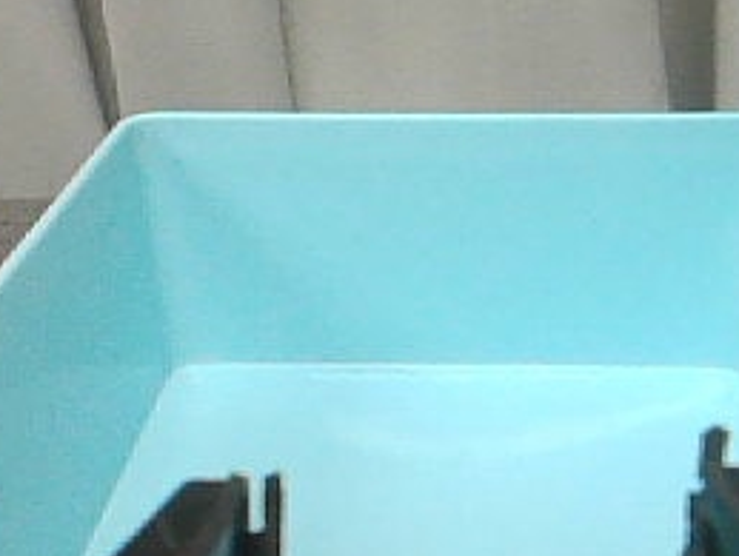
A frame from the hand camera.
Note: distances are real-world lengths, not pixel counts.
**Question:** Let me check the distance from pixel (697, 223) to pixel (49, 226). Tell me briefly.
**Answer:** Best guess: 225 millimeters.

**Question:** Is the camera closer to pixel (166, 534) than to pixel (697, 223)? True or false?
**Answer:** True.

**Question:** Tell me the distance from the viewpoint to pixel (429, 215). Tell me briefly.
**Answer:** Approximately 508 millimeters.

**Question:** Depth estimate for pixel (543, 397), please. Tell me briefly.
**Answer:** 512 millimeters or so.

